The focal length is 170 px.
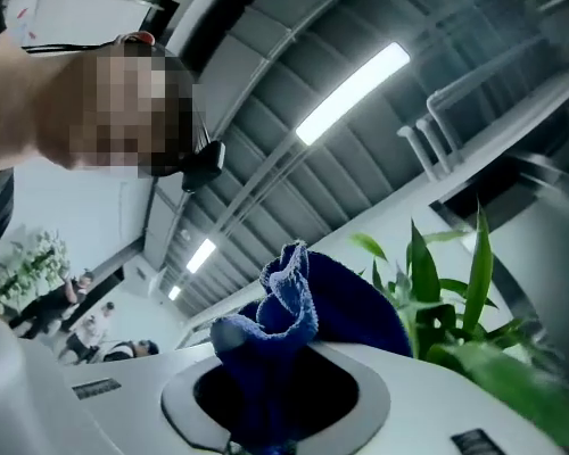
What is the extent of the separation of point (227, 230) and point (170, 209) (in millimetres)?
1144

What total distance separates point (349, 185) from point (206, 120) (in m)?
1.996

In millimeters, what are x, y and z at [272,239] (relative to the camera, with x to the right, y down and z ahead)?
(-206, 205, 2965)

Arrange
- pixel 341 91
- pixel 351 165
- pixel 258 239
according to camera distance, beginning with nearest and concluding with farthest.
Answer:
pixel 341 91 → pixel 351 165 → pixel 258 239

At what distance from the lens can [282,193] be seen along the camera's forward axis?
99.62 inches

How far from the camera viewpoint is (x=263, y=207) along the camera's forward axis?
8.955 ft

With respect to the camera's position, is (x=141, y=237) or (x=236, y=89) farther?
(x=141, y=237)

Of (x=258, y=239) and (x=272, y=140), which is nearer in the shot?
(x=272, y=140)

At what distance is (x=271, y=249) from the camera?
307.1 centimetres

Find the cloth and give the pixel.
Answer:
(294, 317)

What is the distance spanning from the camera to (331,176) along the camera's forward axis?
2.201 m

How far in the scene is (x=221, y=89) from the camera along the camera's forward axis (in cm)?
169.1

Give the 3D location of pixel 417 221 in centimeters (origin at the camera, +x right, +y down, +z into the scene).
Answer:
(110.1, -7.4, 125.2)

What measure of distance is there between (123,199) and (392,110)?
4.398 m

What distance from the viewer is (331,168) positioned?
215.3cm

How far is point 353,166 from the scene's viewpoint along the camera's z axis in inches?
80.90

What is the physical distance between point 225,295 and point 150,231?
8.092 ft

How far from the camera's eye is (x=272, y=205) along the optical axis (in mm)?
2676
